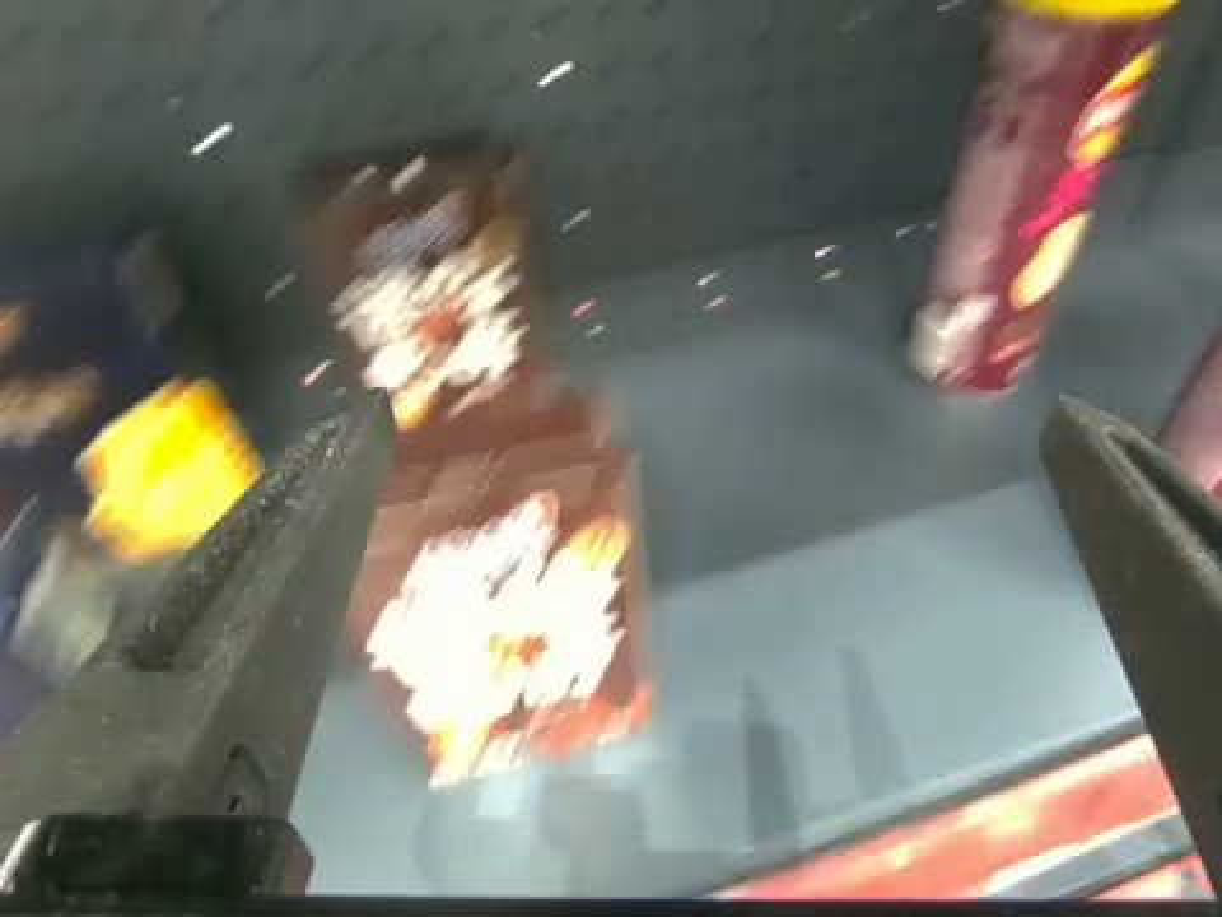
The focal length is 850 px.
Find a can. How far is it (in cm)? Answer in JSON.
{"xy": [1073, 49], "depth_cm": 32.6}
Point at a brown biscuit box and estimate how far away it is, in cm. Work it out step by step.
Location: (495, 622)
Endpoints: (363, 652), (640, 556)
Apparent size = sqrt((640 - 363)**2 + (652 - 556)**2) = 293 px
Actual size ~ 8.8 cm
Distance = focal length * actual size / apparent size = 850 * 8.8 / 293 = 25.5 cm
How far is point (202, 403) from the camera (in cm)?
35.4
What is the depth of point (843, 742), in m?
0.334
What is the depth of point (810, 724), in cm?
33.9
